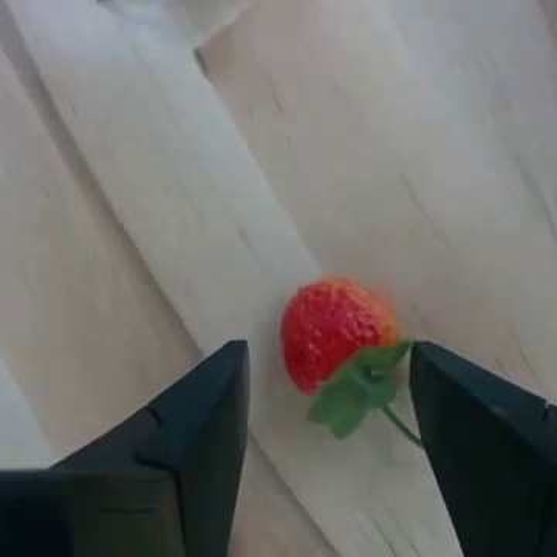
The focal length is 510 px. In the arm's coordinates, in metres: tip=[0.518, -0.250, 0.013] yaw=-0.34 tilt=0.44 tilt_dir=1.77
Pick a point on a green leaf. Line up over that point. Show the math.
Green leaf: pixel (344, 396)
Going straight down, the gripper lands at: (345, 359)
Error right in the image: about 0.000 m
Error up in the image: about -0.009 m
Image right, in the arm's axes = (cos(yaw), sin(yaw)) = (cos(-0.34), sin(-0.34)) = (0.943, -0.333)
Image up, in the arm's axes = (-sin(yaw), cos(yaw)) = (0.333, 0.943)
Move = error right * image right + error up * image up = 0.000 * (0.943, -0.333) + (-0.009) * (0.333, 0.943) = (-0.003, -0.008) m
New position = tip + move = (0.518, -0.250) + (-0.003, -0.008) = (0.515, -0.258) m
Distance to move = sqrt((-0.003)^2 + (-0.008)^2) = 0.009 m
Lined up before the move (within 0.02 m)? 0.009 < 0.02, so yes
